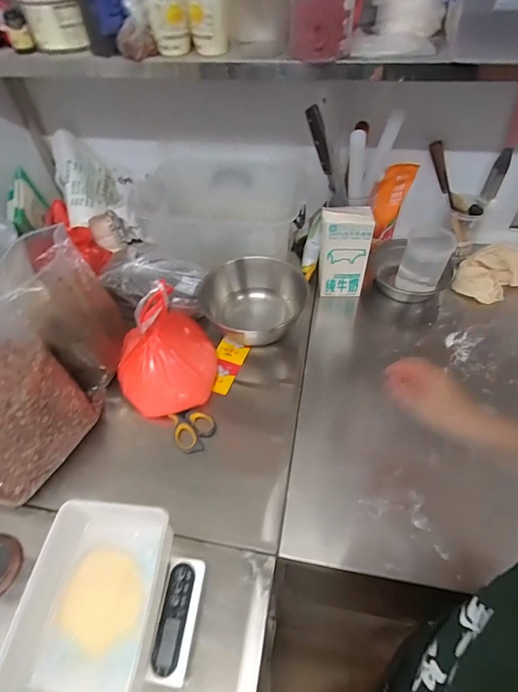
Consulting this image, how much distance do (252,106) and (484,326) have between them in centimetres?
63.6

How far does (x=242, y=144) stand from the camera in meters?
0.857

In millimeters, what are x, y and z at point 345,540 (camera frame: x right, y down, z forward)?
(128, 289, 572)

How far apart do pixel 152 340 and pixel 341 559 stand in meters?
0.464

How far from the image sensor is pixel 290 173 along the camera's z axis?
898 millimetres

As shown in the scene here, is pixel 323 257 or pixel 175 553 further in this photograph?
pixel 323 257

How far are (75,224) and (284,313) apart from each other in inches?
20.51

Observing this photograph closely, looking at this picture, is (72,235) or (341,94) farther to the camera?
(72,235)

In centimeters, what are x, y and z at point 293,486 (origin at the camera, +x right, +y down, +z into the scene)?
(5.5, 22.3, 61.1)

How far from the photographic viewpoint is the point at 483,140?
2.502 ft

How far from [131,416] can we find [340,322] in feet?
1.748

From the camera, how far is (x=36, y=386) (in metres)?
0.580

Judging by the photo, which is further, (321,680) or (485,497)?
(321,680)

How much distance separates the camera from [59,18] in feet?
1.992

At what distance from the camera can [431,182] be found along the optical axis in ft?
2.831

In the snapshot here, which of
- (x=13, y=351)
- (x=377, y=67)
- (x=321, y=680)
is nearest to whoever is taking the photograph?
(x=377, y=67)

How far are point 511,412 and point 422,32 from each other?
634 mm

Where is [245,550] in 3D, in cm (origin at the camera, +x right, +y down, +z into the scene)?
(-1.9, 29.9, 56.5)

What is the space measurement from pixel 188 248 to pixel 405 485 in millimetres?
656

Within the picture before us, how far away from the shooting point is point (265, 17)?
0.548m

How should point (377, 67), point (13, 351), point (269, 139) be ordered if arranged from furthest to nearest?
point (269, 139) > point (13, 351) > point (377, 67)

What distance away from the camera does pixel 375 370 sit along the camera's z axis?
779 millimetres

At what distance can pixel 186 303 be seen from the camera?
803 mm
